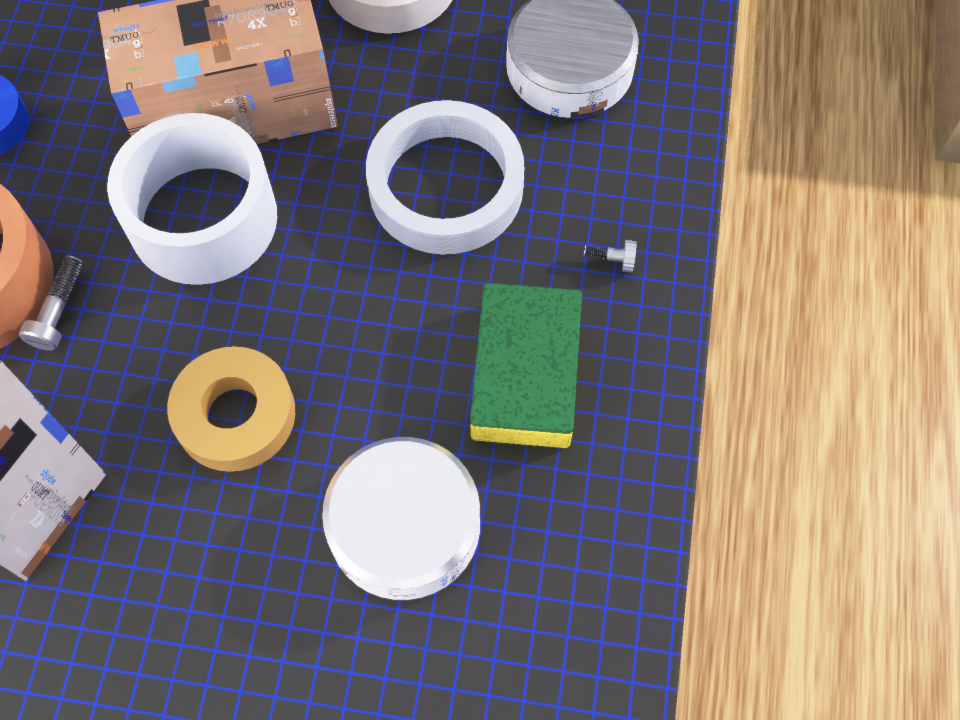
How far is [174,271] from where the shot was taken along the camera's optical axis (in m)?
0.714

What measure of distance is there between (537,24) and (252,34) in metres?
0.184

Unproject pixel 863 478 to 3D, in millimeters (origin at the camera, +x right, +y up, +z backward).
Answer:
(465, -144, -1428)

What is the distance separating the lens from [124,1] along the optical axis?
816mm

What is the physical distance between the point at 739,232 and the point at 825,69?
30.3 cm

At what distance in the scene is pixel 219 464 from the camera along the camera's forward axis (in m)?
0.668

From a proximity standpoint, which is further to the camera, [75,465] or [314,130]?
[314,130]

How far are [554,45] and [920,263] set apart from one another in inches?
37.59

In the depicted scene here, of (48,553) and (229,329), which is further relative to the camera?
(229,329)

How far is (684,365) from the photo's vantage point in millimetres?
704

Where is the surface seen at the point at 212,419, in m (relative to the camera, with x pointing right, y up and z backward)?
(-0.157, -0.035, -0.691)

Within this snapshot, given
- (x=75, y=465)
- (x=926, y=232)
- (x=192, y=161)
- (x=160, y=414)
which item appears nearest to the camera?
(x=75, y=465)

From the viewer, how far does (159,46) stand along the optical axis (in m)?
0.701

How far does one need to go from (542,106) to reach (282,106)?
0.167 metres

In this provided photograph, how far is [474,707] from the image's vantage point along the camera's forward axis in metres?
0.625

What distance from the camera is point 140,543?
66.1cm

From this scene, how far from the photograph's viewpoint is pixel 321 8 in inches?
32.02

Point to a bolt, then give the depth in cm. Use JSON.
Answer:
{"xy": [52, 308], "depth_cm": 70.2}
